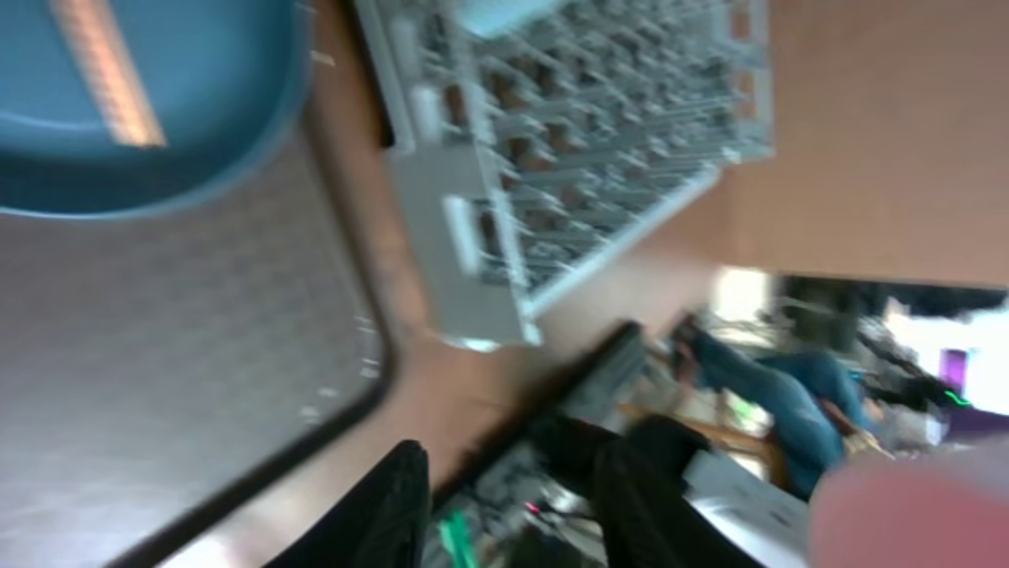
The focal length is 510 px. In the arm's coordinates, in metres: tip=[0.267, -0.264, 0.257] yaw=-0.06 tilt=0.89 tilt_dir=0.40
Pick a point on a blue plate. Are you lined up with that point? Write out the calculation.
Blue plate: at (218, 49)
Going straight down, the gripper lands at: (140, 309)
Gap right in the picture ~ 0.041 m
Gap up in the picture ~ 0.140 m
Picture right, in the arm's axes = (cos(yaw), sin(yaw)) = (cos(-0.06), sin(-0.06)) = (0.998, -0.060)
Picture up, in the arm's axes = (-sin(yaw), cos(yaw)) = (0.060, 0.998)
Move = gap right * picture right + gap up * picture up = 0.041 * (0.998, -0.060) + 0.140 * (0.060, 0.998) = (0.049, 0.137) m
New position = tip + move = (0.267, -0.264) + (0.049, 0.137) = (0.316, -0.127) m
Distance to move = sqrt(0.049**2 + 0.137**2) = 0.145 m
Lined up (within 0.02 m)? 0.145 >= 0.02, so no
